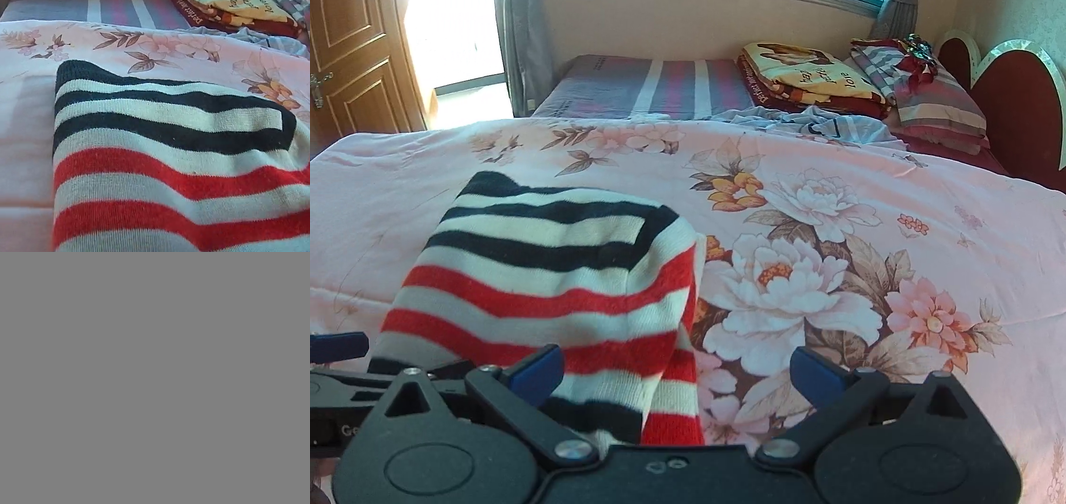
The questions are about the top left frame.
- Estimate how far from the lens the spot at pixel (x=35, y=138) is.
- around 24.6 cm
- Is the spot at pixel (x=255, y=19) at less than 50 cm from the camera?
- nope
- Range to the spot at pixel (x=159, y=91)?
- around 24.3 cm
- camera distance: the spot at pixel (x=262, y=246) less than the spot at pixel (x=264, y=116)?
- yep
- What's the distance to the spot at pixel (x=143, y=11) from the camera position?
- around 133.2 cm
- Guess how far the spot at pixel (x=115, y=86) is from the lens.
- around 23.9 cm
